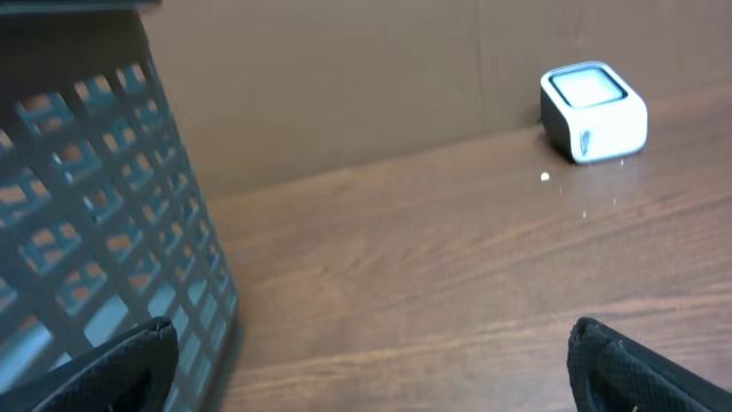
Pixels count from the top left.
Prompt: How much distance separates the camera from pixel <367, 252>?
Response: The depth is 16.3 in.

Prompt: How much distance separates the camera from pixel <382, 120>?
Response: The depth is 23.7 in.

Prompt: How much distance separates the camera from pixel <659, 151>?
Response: The depth is 17.5 in.

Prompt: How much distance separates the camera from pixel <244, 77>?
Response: The depth is 22.5 in.

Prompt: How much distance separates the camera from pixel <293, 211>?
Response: The depth is 21.5 in.

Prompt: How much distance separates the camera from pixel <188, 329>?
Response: The depth is 9.2 in.

